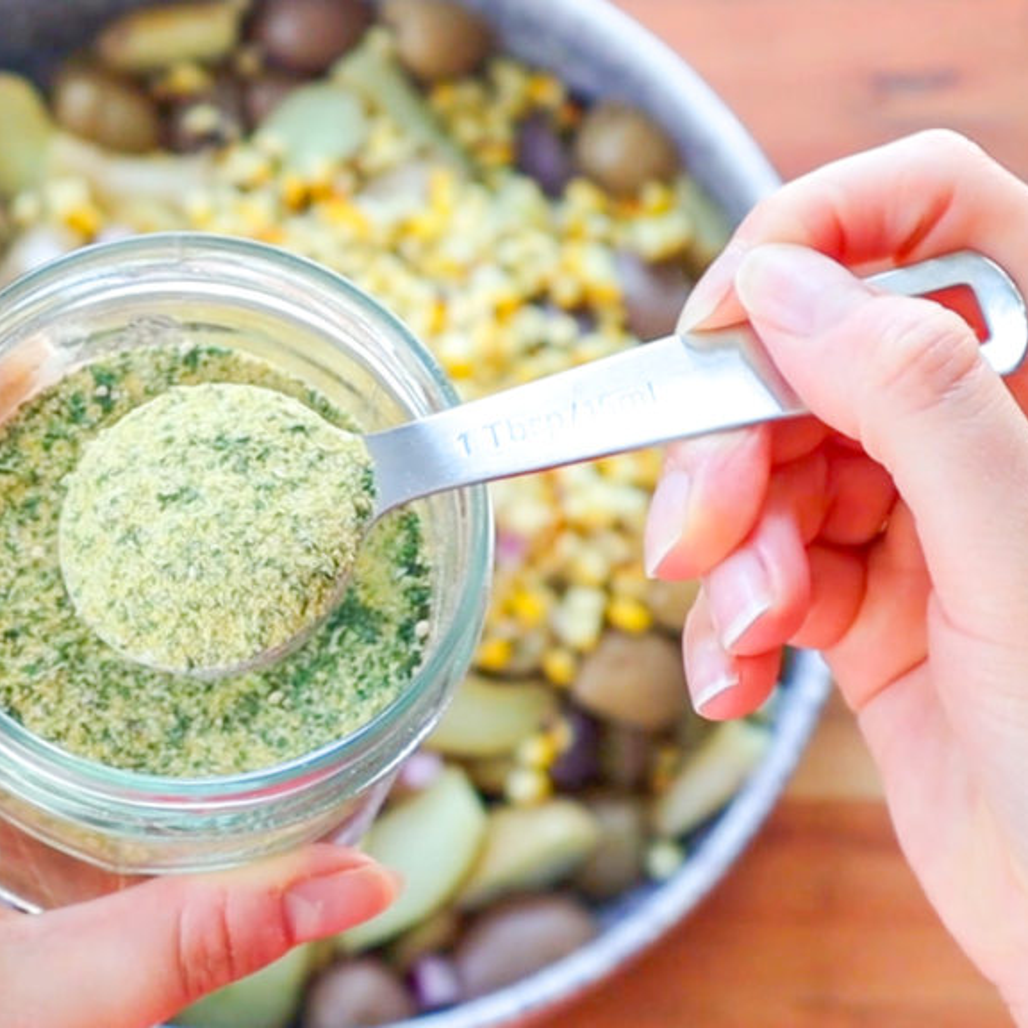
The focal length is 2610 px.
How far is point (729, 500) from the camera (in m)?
0.360
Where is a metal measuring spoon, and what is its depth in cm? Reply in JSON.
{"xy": [588, 427], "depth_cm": 32.8}
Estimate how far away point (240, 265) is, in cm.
34.7
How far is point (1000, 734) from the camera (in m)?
0.336
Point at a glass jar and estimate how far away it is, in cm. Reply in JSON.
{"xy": [45, 784], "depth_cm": 32.0}
